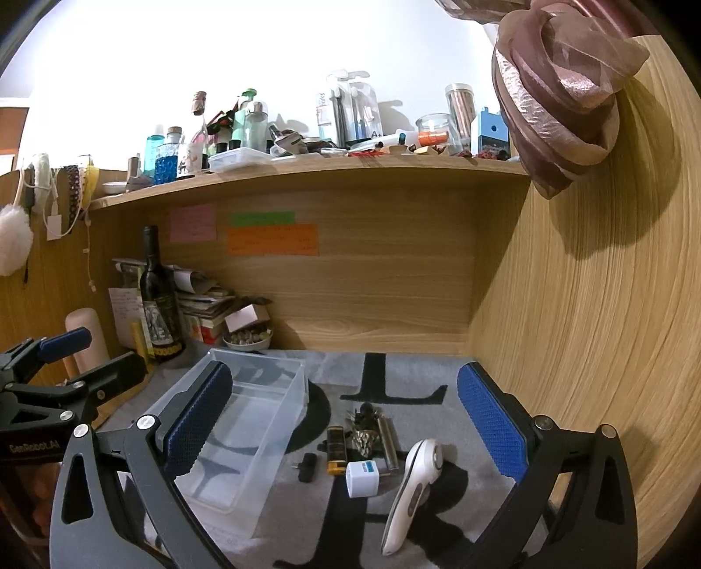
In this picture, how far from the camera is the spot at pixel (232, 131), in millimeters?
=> It's roughly 432 mm from the lens.
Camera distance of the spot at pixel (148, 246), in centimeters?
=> 39.4 cm, roughly.
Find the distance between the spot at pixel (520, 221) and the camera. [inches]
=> Its depth is about 11.7 in.
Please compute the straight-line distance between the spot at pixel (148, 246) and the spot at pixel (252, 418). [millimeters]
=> Roughly 349 mm in a straight line.
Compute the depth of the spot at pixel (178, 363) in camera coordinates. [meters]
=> 0.437 m.
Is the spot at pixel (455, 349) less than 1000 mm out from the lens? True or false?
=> true
